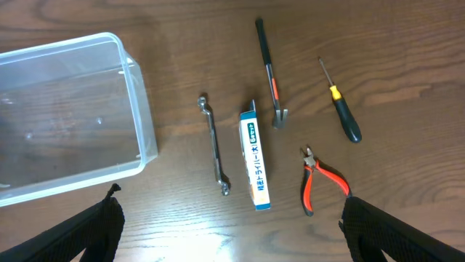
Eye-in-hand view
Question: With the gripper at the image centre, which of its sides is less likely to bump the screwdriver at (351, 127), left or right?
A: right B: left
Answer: B: left

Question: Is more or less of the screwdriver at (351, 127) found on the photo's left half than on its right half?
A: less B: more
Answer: A: less

